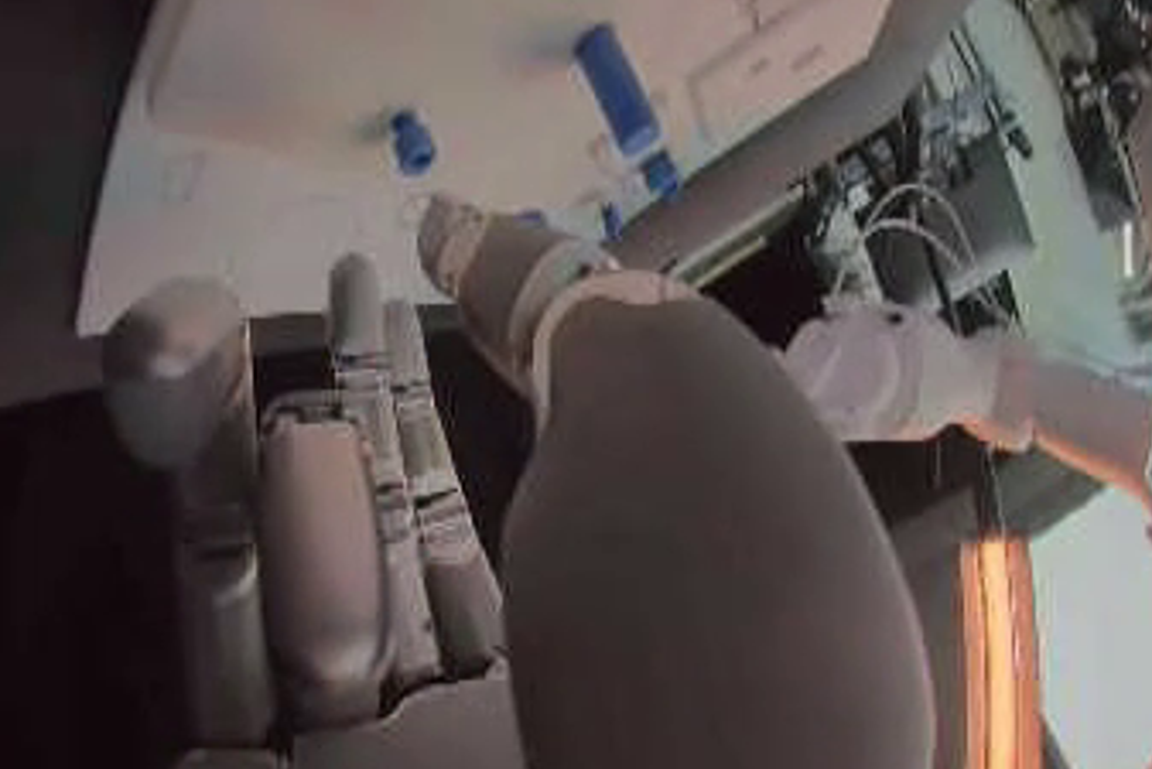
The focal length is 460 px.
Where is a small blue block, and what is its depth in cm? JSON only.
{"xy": [627, 114], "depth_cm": 14.0}
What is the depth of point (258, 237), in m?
0.173
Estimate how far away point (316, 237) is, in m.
0.198
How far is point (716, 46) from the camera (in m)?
0.201
